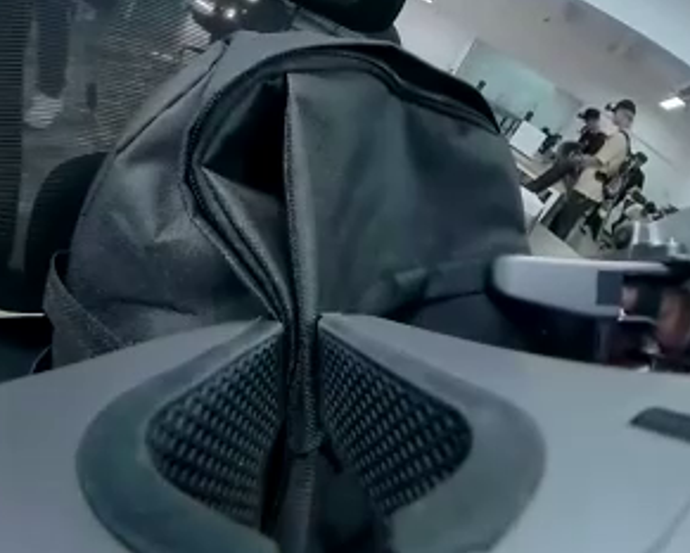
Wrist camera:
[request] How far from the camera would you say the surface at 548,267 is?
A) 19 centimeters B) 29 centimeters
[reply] A)
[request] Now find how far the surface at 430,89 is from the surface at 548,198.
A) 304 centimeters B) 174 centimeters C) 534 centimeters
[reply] A)
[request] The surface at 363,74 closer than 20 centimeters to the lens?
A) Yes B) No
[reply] A)
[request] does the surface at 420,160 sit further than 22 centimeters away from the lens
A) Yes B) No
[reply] B)
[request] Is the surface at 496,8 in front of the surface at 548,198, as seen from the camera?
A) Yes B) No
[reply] B)
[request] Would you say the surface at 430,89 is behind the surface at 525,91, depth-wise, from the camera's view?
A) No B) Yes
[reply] A)
